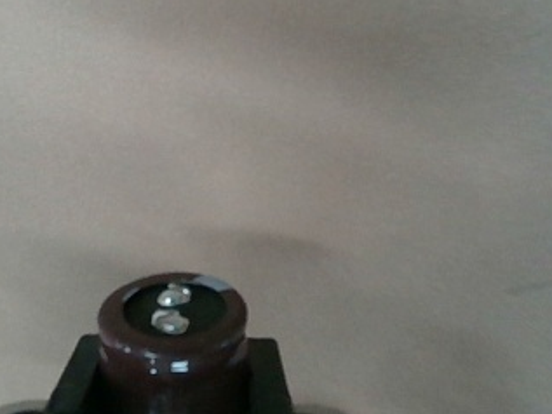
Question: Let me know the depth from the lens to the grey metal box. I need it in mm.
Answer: Not visible.

